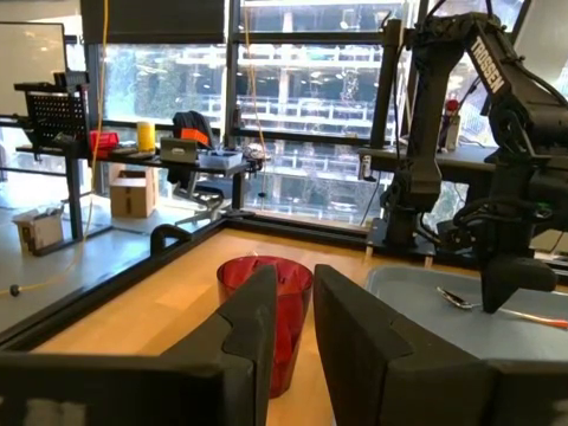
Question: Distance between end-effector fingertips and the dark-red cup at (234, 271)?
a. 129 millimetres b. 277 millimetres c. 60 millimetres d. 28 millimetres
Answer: b

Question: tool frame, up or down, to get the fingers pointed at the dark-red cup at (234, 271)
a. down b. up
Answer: a

